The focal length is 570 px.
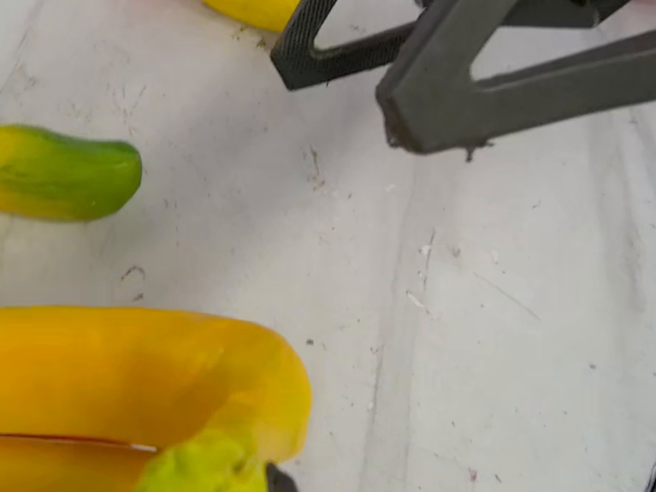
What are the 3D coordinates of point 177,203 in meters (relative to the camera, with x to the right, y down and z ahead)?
(-0.100, -0.027, 0.363)

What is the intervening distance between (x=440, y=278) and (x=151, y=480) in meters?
0.30

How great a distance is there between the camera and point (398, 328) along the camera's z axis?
336 millimetres

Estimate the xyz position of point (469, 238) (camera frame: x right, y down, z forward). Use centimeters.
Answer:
(8.2, -0.6, 36.9)

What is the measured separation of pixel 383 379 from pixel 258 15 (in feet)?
0.88

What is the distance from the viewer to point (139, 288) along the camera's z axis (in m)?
0.33

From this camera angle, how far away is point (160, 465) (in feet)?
0.22

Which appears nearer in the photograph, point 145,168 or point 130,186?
point 130,186

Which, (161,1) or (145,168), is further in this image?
(161,1)

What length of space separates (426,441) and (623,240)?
0.17 m

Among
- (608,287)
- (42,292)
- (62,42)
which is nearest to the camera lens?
(42,292)

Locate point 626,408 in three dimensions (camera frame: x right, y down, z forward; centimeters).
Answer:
(14.7, 7.4, 32.9)

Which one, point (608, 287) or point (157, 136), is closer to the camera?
point (608, 287)

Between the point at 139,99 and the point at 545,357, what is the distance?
303 mm

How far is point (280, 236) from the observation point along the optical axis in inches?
14.08

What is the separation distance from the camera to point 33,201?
32.5 cm

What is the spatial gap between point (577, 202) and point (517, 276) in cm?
7.0

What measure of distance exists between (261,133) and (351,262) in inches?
4.33

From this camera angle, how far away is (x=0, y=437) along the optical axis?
0.15m

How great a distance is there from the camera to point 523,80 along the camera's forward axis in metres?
0.11

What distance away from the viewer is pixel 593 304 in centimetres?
35.6

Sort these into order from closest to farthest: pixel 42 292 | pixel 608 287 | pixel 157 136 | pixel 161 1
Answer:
pixel 42 292 < pixel 608 287 < pixel 157 136 < pixel 161 1

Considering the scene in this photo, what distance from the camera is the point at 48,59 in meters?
0.41
